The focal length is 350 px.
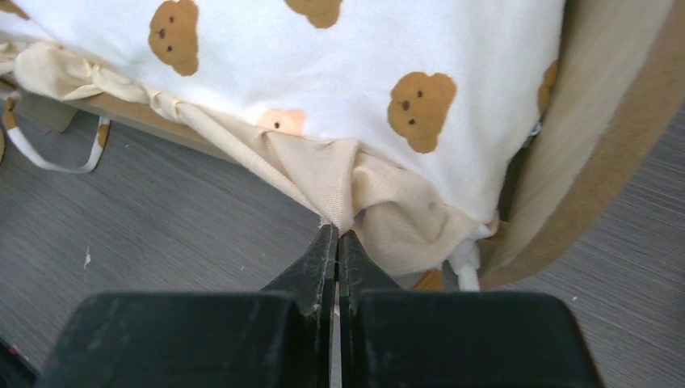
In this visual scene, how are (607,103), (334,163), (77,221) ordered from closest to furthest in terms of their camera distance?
(607,103) → (334,163) → (77,221)

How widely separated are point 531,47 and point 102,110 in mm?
275

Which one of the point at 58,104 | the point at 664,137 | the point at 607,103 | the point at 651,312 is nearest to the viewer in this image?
the point at 607,103

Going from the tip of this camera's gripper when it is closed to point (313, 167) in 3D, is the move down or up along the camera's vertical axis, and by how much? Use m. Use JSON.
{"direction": "up", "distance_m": 0.030}

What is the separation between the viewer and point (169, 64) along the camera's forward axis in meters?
0.203

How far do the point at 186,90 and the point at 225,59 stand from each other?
0.037 m

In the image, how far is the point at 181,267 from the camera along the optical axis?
332 millimetres

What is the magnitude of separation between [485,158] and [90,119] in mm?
448

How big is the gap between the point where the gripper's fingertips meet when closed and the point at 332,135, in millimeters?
55

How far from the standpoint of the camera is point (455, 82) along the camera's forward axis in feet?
0.525

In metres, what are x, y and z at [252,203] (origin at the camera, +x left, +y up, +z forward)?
(0.090, -0.008, 0.342)

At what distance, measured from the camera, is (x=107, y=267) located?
343 millimetres

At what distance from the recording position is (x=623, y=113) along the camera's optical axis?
108 mm

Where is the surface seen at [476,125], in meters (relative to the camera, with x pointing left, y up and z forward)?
(-0.061, 0.032, 0.161)

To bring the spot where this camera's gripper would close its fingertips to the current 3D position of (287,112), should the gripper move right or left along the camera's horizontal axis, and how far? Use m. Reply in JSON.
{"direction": "left", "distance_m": 0.028}

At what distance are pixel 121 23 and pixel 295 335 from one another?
0.771ft

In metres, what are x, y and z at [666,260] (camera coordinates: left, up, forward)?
(-0.253, -0.051, 0.272)

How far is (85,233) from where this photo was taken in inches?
14.20

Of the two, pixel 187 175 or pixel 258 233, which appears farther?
pixel 187 175

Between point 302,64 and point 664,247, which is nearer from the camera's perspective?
point 302,64

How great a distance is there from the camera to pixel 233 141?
18.4cm

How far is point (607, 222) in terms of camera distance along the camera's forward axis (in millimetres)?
287

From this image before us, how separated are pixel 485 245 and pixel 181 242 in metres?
0.282

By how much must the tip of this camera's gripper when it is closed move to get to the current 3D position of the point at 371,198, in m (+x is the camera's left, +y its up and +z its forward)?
(-0.015, 0.015, 0.004)

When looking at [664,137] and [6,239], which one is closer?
[664,137]

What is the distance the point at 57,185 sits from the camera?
0.386 metres

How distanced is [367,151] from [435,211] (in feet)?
0.143
